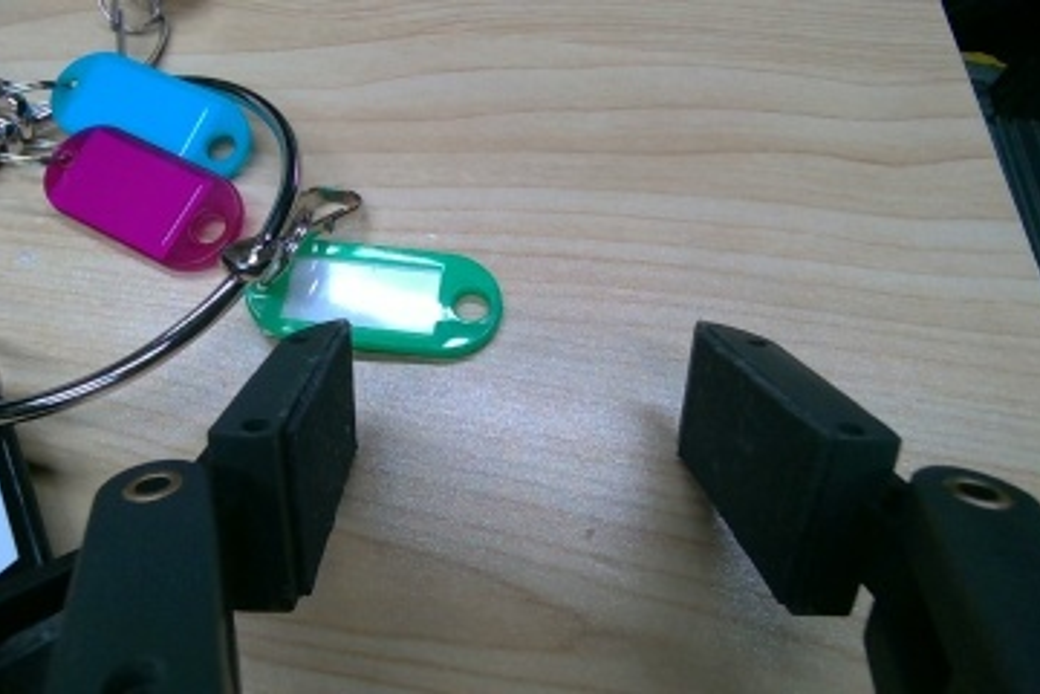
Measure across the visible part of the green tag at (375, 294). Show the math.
Physical span ≈ 2.0 cm
Opposite edges: (368, 350), (382, 247)
Span in pixels = sqrt((382 - 368)^2 + (350 - 247)^2) = 104 px
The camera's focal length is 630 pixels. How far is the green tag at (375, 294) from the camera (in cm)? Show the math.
Depth = focal length * physical span / span in pixels = 630 * 2.0 / 104 = 12.1 cm
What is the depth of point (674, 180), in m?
0.139
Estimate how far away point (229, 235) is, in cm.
12.7
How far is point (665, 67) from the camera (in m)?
0.157
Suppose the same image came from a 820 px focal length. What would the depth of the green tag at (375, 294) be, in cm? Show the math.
Depth = focal length * physical span / span in pixels = 820 * 2.0 / 104 = 15.8 cm
